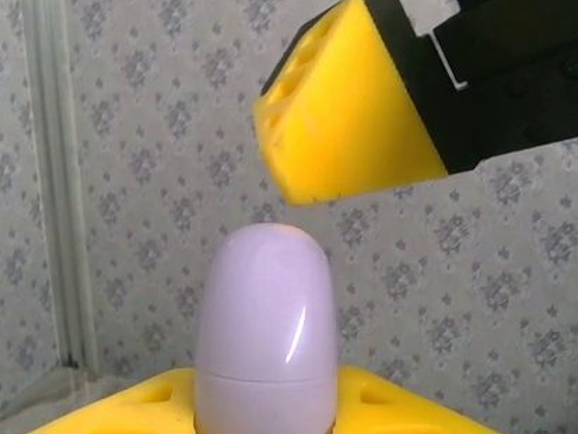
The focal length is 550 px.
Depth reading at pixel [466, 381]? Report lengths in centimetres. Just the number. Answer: 70.0
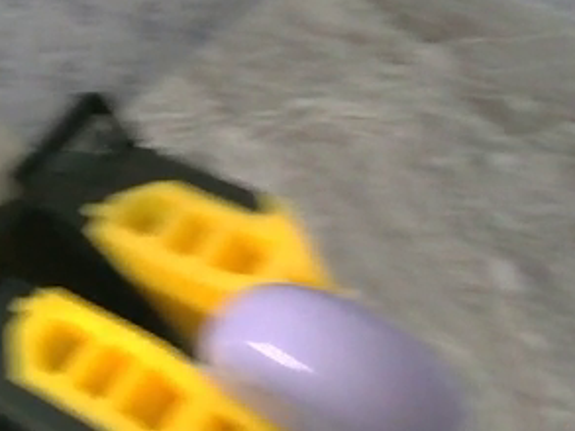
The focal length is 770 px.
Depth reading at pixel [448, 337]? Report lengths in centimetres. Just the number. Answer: 55.8
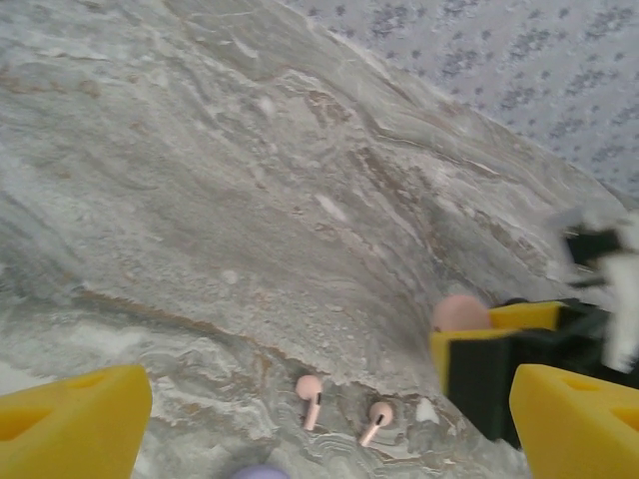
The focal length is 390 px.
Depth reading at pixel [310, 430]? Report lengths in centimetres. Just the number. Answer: 24.7
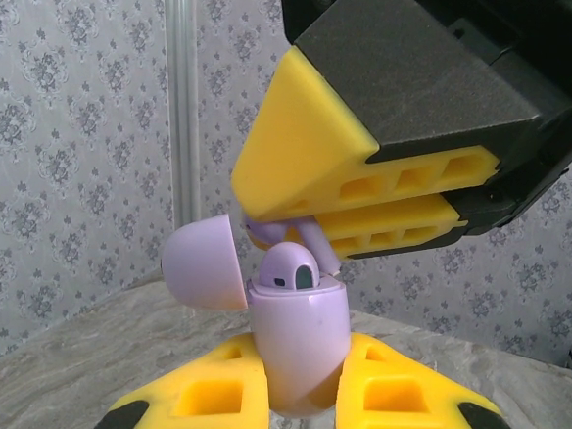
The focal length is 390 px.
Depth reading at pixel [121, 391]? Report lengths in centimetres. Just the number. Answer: 46.1
